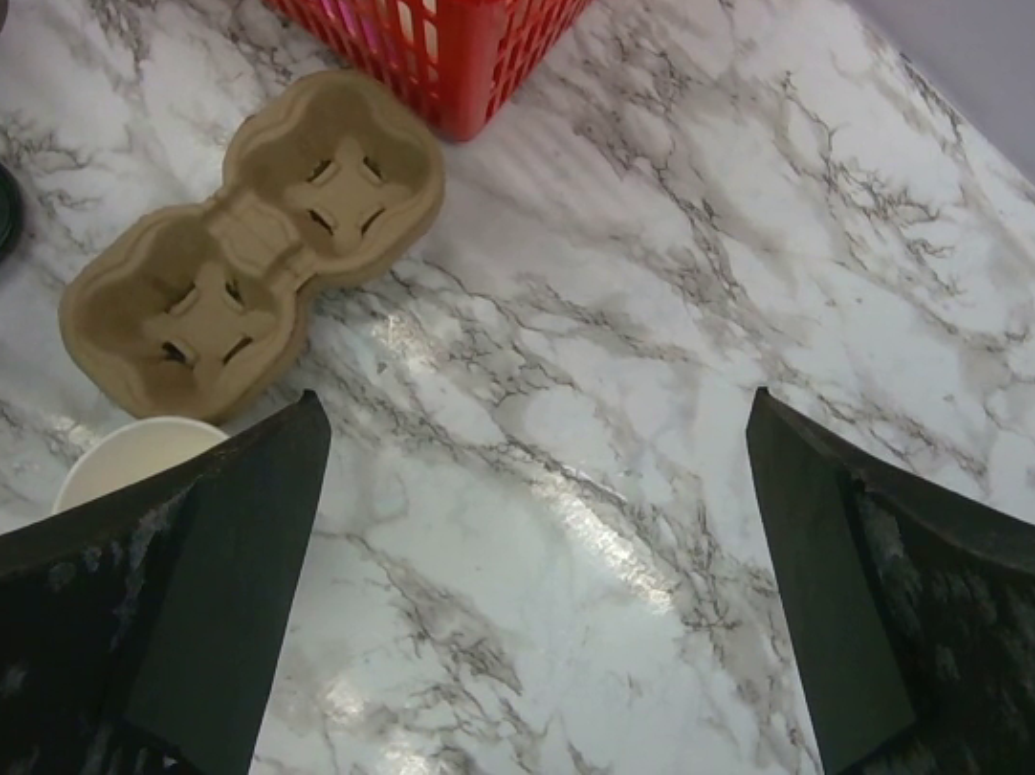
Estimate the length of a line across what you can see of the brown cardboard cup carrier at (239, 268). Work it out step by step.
Physical span ≈ 21.4 cm
Edge pixels: (105, 391), (410, 113)
Apparent span = sqrt((410 - 105)^2 + (391 - 113)^2) = 413 px
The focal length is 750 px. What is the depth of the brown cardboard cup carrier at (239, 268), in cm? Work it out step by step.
Distance = focal length * physical span / apparent span = 750 * 21.4 / 413 = 38.9 cm
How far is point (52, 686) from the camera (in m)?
0.07
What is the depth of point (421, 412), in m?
0.46
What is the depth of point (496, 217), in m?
0.49
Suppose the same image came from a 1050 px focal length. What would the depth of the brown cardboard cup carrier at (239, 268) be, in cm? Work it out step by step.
Distance = focal length * physical span / apparent span = 1050 * 21.4 / 413 = 54.4 cm
